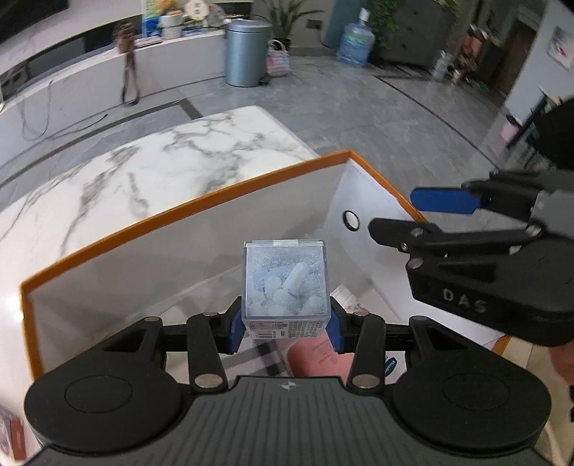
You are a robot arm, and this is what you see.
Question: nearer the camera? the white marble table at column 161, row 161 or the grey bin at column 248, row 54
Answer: white marble table

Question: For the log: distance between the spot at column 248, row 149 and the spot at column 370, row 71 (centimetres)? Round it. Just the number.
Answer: 223

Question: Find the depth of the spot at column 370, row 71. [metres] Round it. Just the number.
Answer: 1.97

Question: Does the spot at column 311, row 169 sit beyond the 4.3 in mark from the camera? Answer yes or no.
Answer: Yes

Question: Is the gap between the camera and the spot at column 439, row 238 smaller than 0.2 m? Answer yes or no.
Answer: Yes

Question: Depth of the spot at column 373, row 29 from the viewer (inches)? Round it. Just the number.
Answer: 71

